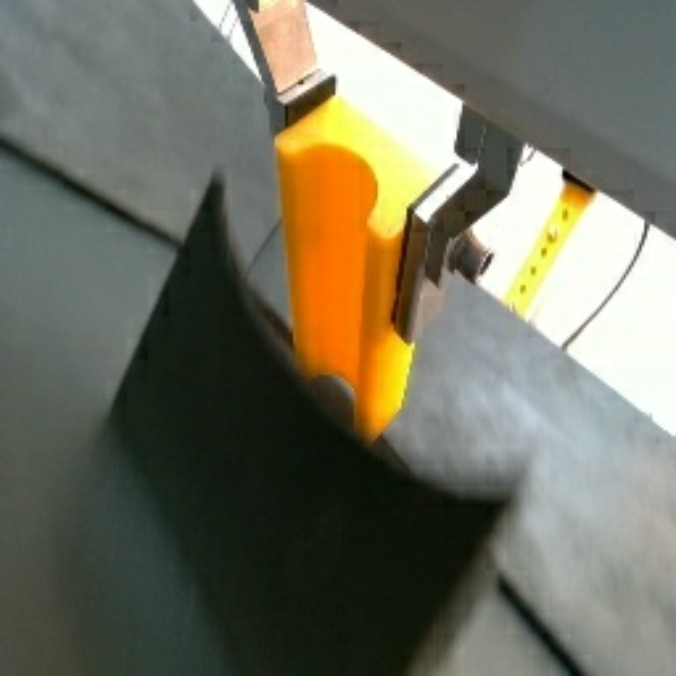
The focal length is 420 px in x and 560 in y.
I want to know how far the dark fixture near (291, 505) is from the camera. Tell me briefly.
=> Depth: 10.5cm.
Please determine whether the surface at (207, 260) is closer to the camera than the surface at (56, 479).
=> no
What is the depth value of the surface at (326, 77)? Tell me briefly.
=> It's roughly 13.5cm from the lens.
